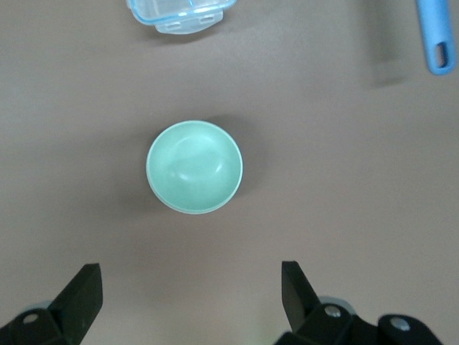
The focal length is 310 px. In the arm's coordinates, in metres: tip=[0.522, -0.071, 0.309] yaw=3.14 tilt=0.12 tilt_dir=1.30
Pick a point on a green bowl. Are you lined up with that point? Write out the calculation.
Green bowl: at (195, 166)
Going straight down, the gripper lands at: (208, 150)
Offset right in the image ≈ -0.021 m
Offset up in the image ≈ -0.026 m
Image right, in the arm's axes = (cos(yaw), sin(yaw)) = (cos(3.14), sin(3.14)) = (-1.000, 0.002)
Image up, in the arm's axes = (-sin(yaw), cos(yaw)) = (-0.002, -1.000)
Move = offset right * image right + offset up * image up = -0.021 * (-1.000, 0.002) + (-0.026) * (-0.002, -1.000) = (0.021, 0.026) m
Target = tip + move = (0.522, -0.071) + (0.021, 0.026) = (0.543, -0.045) m
Distance to move = sqrt(0.021^2 + 0.026^2) = 0.033 m
Lined up (within 0.02 m)? 0.033 >= 0.02, so no
